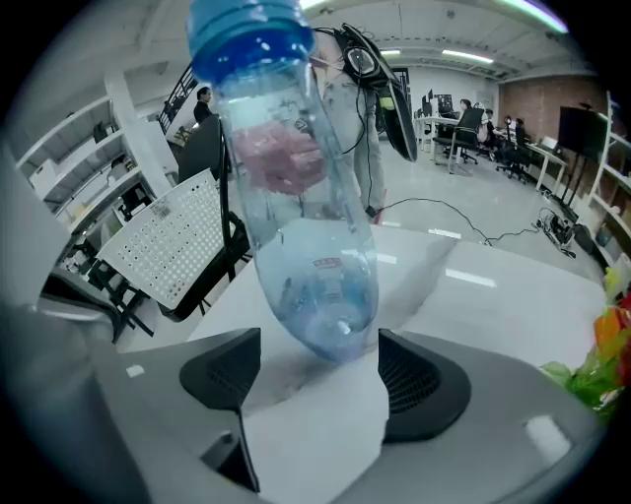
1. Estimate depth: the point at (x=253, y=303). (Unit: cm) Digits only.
22.3
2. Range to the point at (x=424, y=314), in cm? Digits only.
15.5
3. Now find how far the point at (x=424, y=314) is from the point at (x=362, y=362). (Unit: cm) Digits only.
9.7
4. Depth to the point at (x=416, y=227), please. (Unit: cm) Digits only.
87.9
